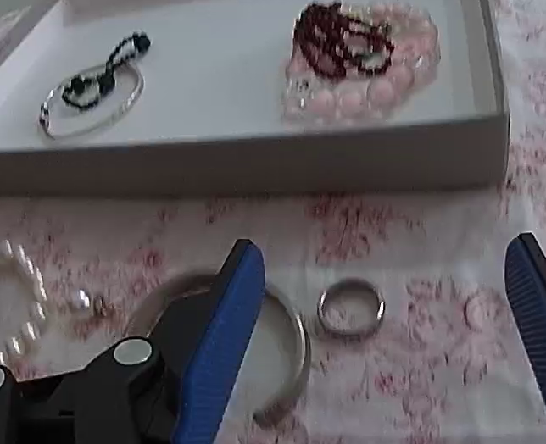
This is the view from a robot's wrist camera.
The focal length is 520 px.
Distance of the surface at [493, 131] from camera < 2.8 in?
Answer: No
Distance of the surface at [86, 230] from camera < 6 in?
Answer: No
Distance of the surface at [283, 372] from camera < 3 in?
Answer: No
Distance of the surface at [326, 175] from camera < 3 in?
Answer: No
